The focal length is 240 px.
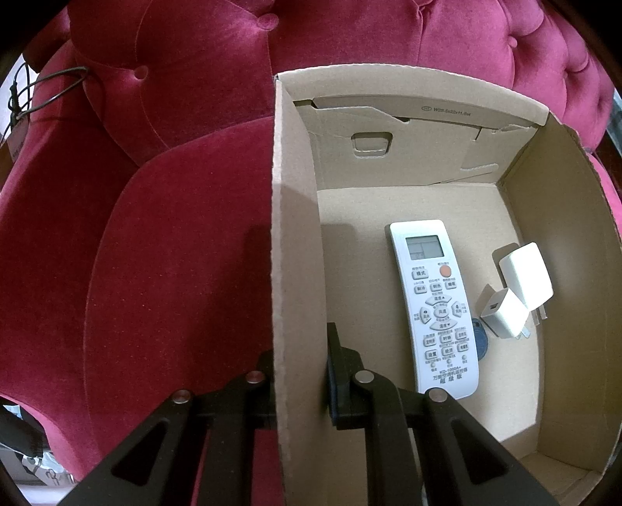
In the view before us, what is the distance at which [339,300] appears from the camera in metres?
0.171

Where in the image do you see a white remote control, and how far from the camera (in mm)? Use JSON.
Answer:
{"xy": [434, 307], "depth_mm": 141}

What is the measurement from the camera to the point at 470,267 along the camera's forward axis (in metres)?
0.163

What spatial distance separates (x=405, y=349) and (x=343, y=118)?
0.531 feet

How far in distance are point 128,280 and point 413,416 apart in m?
0.273

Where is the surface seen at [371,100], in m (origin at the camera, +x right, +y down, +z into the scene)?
(0.040, -0.102, 0.116)

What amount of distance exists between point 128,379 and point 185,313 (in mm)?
104

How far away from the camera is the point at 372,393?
70 mm

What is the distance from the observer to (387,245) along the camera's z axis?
0.179 meters

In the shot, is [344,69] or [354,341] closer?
[344,69]

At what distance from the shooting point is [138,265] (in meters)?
0.212

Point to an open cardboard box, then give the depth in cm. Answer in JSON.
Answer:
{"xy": [295, 217], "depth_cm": 8.5}

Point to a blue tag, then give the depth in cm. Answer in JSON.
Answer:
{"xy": [479, 338], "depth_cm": 14.0}

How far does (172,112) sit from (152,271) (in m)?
0.227

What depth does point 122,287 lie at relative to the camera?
20.7cm

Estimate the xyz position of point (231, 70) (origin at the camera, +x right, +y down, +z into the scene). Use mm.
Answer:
(-91, -244, 209)

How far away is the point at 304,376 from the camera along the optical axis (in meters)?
0.071

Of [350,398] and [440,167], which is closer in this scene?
[350,398]

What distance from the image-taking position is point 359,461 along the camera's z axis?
13.1 centimetres

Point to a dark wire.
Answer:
[57,92]

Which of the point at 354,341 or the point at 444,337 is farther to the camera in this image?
the point at 354,341
